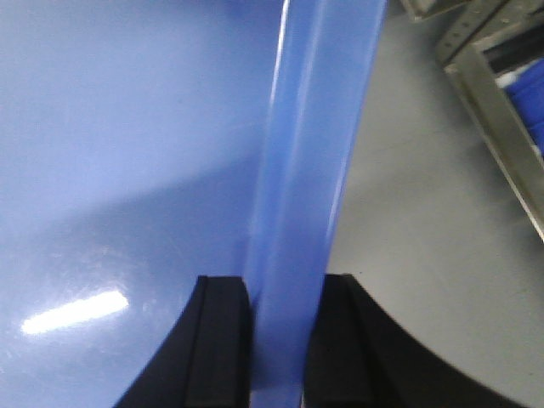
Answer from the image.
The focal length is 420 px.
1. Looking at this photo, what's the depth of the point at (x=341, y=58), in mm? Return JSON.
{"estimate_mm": 93}
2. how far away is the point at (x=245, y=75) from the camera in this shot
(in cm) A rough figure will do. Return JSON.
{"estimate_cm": 15}
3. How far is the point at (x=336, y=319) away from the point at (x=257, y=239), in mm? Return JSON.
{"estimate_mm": 68}
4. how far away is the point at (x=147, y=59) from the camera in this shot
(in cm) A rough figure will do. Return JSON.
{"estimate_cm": 15}
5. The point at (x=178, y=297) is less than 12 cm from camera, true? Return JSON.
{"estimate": false}
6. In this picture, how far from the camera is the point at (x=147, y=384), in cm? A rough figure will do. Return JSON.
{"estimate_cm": 7}
